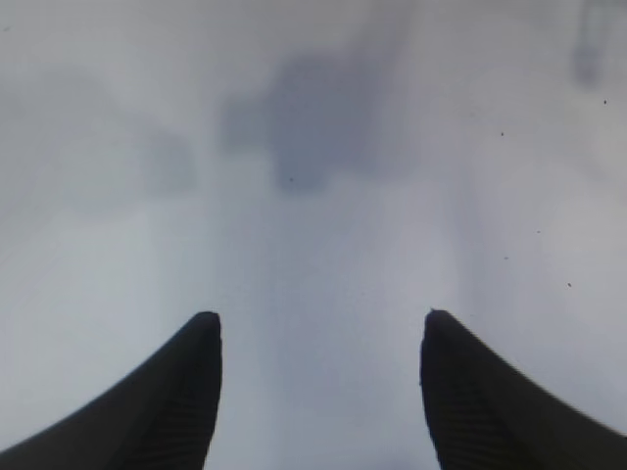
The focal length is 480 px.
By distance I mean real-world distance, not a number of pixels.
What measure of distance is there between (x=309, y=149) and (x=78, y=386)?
15.5 cm

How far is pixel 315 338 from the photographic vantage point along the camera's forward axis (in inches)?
9.80

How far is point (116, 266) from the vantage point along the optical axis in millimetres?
223

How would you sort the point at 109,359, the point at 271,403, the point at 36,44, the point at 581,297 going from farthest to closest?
1. the point at 581,297
2. the point at 271,403
3. the point at 109,359
4. the point at 36,44

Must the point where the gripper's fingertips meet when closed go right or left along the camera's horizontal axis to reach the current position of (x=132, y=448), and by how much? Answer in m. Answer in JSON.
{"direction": "left", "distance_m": 0.027}

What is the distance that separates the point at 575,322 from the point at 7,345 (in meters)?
0.296

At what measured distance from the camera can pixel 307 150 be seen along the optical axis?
0.235m

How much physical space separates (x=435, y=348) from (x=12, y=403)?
0.685 feet

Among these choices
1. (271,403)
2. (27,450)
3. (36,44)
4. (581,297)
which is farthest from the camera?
(581,297)

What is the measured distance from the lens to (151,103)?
21.7 centimetres

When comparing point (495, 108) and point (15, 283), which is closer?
point (15, 283)

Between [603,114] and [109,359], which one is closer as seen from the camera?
[109,359]

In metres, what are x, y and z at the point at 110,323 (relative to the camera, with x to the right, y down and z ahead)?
(-0.095, 0.049, 0.226)

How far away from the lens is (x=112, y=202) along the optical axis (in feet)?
0.720

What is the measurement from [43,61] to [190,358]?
0.172 m

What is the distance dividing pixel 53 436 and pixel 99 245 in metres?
0.164

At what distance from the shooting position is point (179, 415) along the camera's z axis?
0.291 feet

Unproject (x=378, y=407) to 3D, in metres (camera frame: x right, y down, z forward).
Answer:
(0.035, 0.102, 0.262)

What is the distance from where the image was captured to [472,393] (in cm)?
8.6

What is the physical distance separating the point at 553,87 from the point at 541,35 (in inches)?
1.08

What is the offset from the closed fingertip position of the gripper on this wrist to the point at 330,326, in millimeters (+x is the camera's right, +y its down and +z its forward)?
(7, 24, 129)

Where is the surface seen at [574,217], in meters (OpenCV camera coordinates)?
(0.146, -0.001, 0.272)

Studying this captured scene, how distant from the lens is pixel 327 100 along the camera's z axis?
0.766ft

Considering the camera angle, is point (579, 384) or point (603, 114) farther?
point (579, 384)

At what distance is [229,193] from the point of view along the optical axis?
230mm

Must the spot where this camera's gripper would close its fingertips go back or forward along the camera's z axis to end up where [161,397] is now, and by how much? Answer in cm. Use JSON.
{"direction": "back", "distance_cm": 4.0}

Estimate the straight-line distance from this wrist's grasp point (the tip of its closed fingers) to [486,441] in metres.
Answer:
0.048
